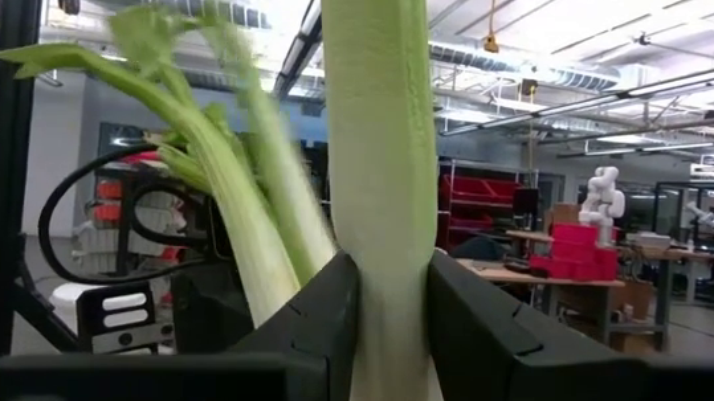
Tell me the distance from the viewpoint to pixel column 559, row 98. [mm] 5071 mm
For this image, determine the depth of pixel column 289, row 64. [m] 4.33 m
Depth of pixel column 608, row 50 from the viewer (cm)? 439 cm
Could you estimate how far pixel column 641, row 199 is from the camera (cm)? 501 cm
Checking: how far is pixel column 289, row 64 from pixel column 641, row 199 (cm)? 427 cm
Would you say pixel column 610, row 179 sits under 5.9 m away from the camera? yes
